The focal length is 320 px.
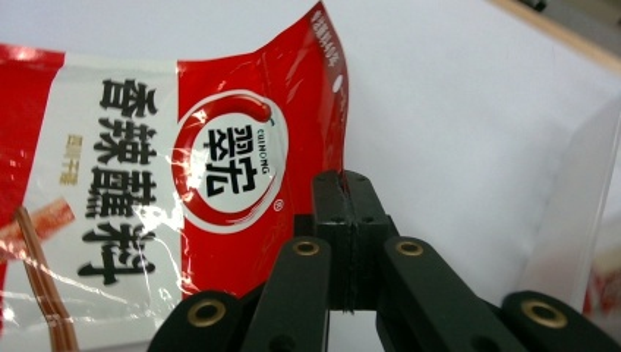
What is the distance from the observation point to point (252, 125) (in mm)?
173

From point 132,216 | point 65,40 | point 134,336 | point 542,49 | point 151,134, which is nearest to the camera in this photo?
point 134,336

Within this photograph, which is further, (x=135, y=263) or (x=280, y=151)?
(x=280, y=151)

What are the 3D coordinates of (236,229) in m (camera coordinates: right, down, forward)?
(-0.033, 0.024, 0.143)

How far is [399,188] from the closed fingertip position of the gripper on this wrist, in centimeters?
7.4

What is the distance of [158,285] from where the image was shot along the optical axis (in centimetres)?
12.6

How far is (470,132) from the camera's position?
0.207 metres

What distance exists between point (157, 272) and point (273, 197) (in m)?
0.058

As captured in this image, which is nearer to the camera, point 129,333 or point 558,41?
point 129,333

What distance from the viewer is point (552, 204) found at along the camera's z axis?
0.179m

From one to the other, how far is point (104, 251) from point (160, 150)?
53 millimetres

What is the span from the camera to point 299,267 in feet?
0.215

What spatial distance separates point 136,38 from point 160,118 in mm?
69

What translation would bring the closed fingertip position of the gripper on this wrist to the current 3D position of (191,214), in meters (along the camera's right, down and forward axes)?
(-0.062, 0.009, 0.031)

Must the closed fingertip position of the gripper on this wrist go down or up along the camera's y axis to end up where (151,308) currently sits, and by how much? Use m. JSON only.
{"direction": "down", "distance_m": 0.042}

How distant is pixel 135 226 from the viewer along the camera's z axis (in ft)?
0.442

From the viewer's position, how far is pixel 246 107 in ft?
0.584

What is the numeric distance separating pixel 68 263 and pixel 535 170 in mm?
251

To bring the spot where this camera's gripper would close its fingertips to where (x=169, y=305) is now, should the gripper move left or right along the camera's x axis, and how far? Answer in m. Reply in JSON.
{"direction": "left", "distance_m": 0.063}

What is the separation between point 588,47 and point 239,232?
1.178 ft

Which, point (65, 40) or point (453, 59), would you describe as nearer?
point (65, 40)

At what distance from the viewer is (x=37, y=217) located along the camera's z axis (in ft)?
0.401

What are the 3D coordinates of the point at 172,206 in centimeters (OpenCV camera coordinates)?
(-6.2, 1.3, 14.3)

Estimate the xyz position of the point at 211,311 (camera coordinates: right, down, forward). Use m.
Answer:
(-0.018, 0.025, 0.058)

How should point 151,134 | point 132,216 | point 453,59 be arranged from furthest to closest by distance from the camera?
point 453,59, point 151,134, point 132,216

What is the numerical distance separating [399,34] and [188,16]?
0.157m

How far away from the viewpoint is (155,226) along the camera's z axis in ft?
0.451
